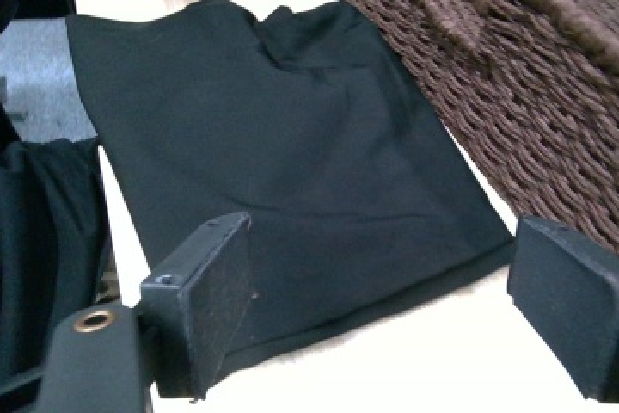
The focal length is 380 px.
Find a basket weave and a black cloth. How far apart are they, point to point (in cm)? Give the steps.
Basket weave: at (563, 81), depth ≈ 17.5 cm
Black cloth: at (263, 117), depth ≈ 23.6 cm
Offset across the image ≈ 15.4 cm
Depth offset = 23.6 − 17.5 = 6.1 cm
Total distance = √(offset across the image² + depth offset²) = √(15.4² + 6.1²) = 16.6 cm
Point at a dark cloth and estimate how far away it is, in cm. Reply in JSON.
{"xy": [43, 233], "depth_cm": 28.2}
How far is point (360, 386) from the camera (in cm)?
18.9
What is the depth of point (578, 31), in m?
0.158
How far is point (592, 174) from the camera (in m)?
0.180
